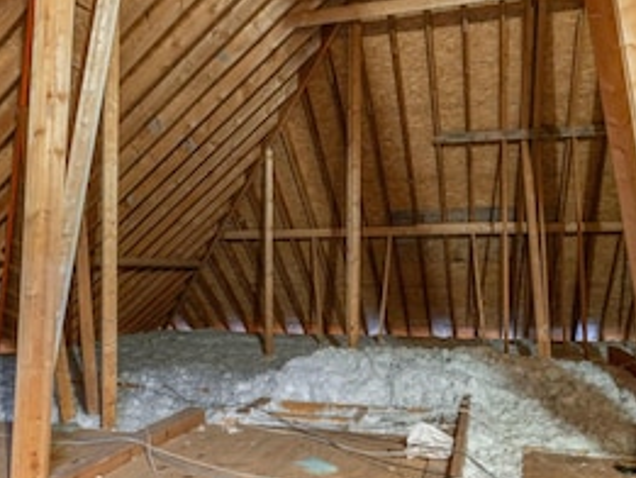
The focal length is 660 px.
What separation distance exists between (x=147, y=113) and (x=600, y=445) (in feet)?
12.9

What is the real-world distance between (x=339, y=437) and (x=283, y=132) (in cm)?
460

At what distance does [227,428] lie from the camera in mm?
3763

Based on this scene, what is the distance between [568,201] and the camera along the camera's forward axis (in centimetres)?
755

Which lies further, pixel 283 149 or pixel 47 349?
pixel 283 149

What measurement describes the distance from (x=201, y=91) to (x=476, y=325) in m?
5.05

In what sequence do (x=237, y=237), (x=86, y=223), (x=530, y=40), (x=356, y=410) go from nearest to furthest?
(x=356, y=410) < (x=86, y=223) < (x=530, y=40) < (x=237, y=237)

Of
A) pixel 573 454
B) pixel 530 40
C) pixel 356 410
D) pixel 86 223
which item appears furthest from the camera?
pixel 530 40

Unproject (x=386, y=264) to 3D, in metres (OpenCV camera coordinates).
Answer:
(0.83, 0.35, 8.31)

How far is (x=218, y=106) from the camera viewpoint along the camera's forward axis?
5978 millimetres

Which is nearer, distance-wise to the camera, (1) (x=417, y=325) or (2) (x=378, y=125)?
(2) (x=378, y=125)

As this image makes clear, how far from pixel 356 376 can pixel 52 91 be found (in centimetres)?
311

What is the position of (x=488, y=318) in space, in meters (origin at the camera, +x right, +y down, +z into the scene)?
(2.19, 1.05, 8.62)

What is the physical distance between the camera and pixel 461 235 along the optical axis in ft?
26.3

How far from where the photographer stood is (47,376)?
234 centimetres

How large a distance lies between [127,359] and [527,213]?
4463 mm

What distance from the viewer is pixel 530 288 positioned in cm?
811

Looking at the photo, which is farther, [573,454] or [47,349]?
[573,454]

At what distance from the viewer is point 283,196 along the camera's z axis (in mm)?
8209

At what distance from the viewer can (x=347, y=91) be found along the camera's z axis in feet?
22.8

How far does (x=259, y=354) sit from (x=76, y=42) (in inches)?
158

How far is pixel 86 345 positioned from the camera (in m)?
3.63

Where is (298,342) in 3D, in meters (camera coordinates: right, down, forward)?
(-0.27, 1.36, 8.43)
